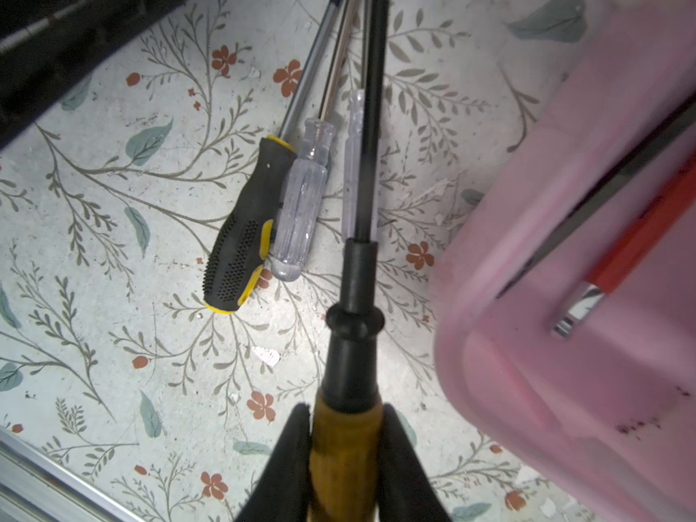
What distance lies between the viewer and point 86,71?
0.07 metres

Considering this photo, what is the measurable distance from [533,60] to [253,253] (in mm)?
155

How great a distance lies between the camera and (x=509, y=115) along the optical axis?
0.14 m

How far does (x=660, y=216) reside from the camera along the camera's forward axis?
0.13 metres

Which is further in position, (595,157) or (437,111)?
(437,111)

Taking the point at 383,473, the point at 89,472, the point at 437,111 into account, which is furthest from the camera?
the point at 89,472

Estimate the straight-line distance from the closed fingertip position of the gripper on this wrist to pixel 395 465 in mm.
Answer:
30

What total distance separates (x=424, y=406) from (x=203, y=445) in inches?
5.39

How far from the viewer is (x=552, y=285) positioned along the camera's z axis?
145mm

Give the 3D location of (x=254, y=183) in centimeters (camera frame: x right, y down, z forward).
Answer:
(-4.4, -3.4, 13.7)

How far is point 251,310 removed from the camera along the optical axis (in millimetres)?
165

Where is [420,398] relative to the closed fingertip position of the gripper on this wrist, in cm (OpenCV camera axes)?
(4.2, 2.4, 7.0)

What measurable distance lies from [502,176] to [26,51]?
162mm

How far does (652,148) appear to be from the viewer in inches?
5.04

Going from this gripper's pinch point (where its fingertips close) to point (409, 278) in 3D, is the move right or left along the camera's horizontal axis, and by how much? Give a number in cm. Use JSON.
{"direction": "right", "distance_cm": 3.4}

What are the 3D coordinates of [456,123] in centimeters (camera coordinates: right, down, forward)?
(5.2, -6.2, 14.0)

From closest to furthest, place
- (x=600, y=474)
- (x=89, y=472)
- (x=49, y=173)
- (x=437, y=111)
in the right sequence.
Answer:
(x=600, y=474) < (x=437, y=111) < (x=49, y=173) < (x=89, y=472)

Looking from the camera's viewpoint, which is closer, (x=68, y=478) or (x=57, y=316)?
(x=57, y=316)

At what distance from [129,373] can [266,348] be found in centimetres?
8.9

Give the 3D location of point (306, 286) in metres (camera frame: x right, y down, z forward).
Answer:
(-0.023, 0.013, 0.160)

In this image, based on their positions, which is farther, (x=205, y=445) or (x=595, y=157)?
(x=205, y=445)

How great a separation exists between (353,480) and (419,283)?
0.316 ft

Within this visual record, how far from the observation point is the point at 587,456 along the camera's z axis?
0.10 meters

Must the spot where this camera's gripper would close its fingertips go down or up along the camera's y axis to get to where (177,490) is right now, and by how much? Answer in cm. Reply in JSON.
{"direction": "down", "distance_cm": 9.0}

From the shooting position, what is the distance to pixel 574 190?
7.5 centimetres

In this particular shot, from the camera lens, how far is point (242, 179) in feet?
0.50

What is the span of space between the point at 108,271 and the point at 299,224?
11.9 cm
